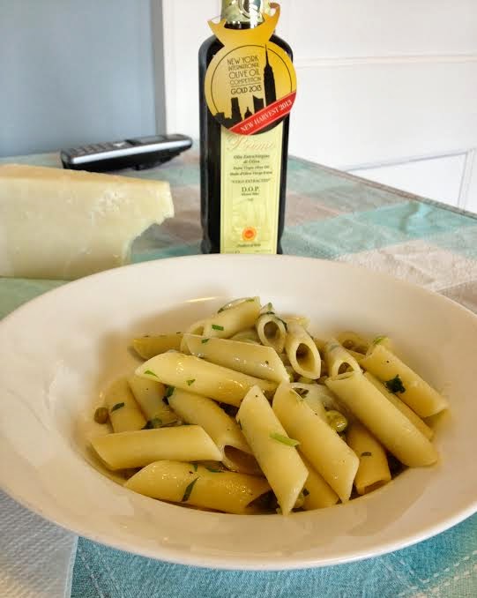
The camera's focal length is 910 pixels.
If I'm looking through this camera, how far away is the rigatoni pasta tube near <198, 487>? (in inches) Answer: Approximately 15.9in.
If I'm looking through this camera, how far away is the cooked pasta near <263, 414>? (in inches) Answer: Approximately 16.4in.
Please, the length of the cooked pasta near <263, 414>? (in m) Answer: Approximately 0.164m.
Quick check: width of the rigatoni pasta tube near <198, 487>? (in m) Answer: Approximately 0.017m.
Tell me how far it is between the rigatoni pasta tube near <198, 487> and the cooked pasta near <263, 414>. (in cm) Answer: Approximately 4.4cm.
